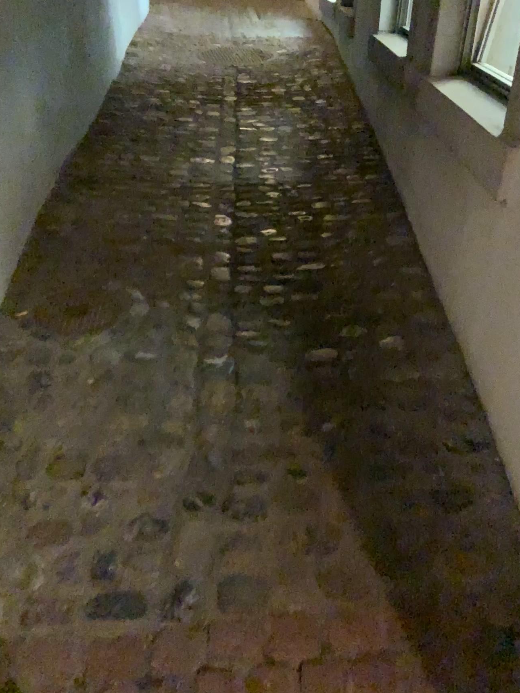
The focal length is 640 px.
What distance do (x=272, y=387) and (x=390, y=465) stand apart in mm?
433

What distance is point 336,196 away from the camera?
3.01 m

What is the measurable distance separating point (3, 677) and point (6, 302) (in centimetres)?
130

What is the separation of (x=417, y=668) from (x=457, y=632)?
0.39ft

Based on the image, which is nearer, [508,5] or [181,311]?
[508,5]

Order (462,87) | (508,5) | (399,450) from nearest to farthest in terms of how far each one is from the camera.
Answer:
(399,450), (508,5), (462,87)

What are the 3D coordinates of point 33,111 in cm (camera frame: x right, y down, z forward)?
(-93, -96, 263)

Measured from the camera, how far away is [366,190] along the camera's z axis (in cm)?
306

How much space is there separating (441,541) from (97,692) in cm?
78

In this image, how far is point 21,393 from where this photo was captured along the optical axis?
5.96 feet

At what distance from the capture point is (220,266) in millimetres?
2489

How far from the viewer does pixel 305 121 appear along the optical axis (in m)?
3.99

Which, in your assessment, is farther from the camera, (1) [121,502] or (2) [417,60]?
(2) [417,60]

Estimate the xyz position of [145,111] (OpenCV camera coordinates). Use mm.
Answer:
(-734, -1503, 4104)

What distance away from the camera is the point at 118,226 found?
271cm

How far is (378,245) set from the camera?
2.62 metres

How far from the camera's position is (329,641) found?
1267 millimetres

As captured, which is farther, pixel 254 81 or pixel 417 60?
pixel 254 81

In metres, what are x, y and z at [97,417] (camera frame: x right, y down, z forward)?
(-0.45, 0.19, 1.76)

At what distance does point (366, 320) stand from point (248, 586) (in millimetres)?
1064

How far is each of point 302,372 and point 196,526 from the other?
0.63 meters

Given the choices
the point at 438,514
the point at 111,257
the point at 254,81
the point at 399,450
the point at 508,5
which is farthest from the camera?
the point at 254,81

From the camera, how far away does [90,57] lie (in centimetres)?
378
